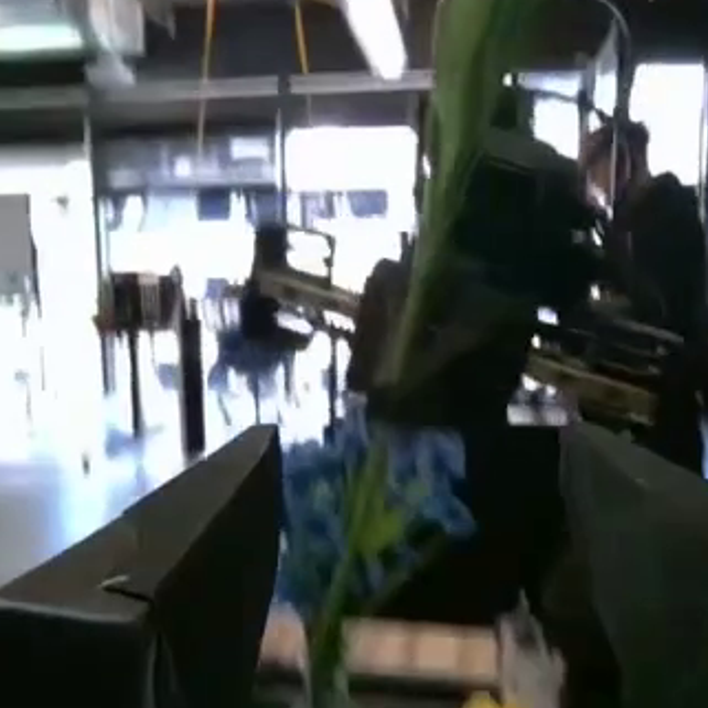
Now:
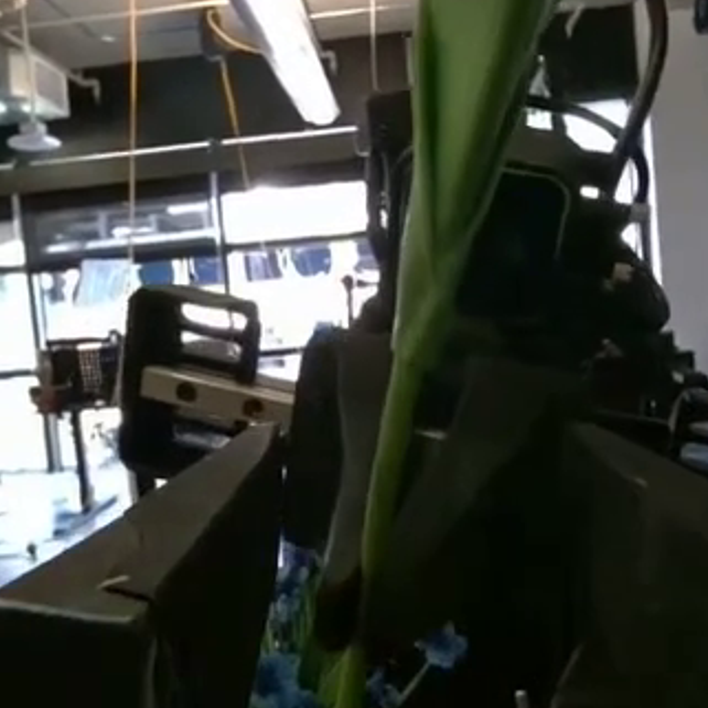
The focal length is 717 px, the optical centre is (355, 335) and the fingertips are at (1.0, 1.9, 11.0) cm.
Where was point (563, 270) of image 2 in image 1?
[537, 233]
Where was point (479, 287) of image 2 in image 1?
[474, 241]
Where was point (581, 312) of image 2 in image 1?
[543, 262]
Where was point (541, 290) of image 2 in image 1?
[515, 246]
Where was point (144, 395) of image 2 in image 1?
[260, 292]
